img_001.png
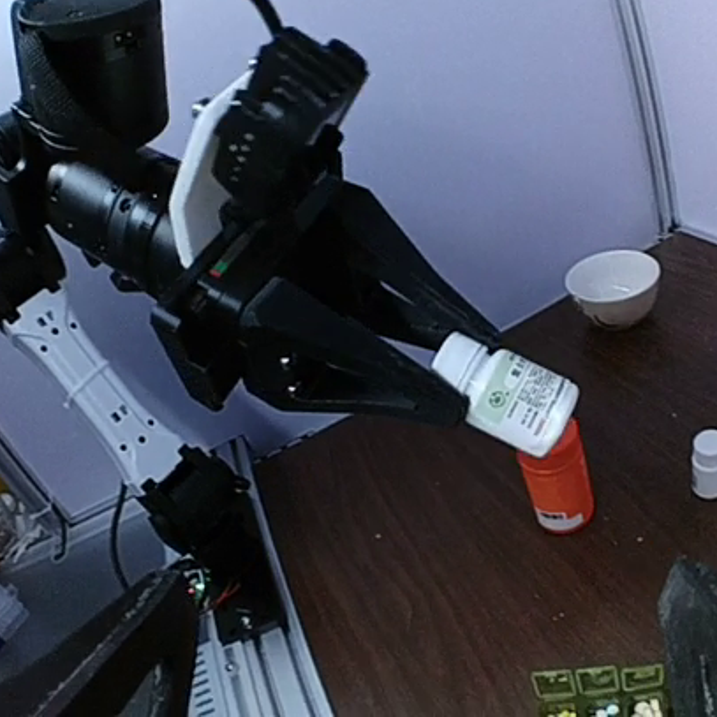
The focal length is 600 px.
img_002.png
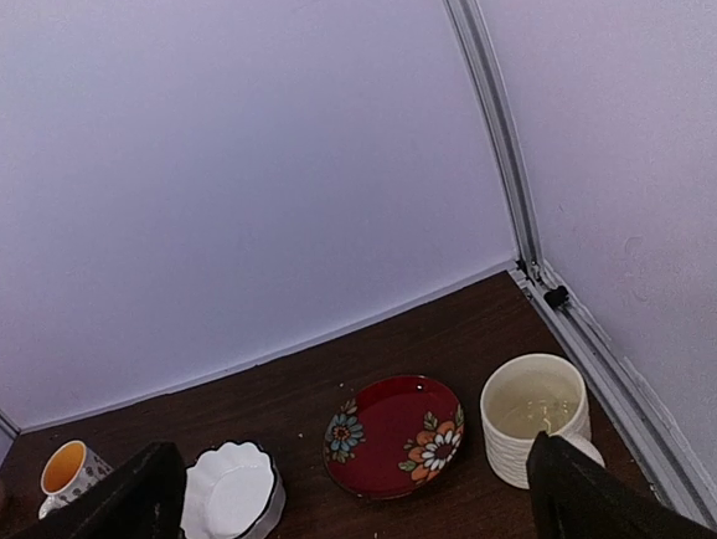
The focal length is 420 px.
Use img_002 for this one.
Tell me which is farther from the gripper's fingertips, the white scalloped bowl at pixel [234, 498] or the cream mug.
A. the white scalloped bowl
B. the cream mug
A
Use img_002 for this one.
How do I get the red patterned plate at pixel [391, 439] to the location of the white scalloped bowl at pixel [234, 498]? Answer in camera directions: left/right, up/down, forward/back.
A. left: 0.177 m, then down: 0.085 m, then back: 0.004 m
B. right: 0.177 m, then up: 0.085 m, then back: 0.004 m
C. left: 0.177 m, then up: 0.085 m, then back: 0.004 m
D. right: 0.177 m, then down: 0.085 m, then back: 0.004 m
A
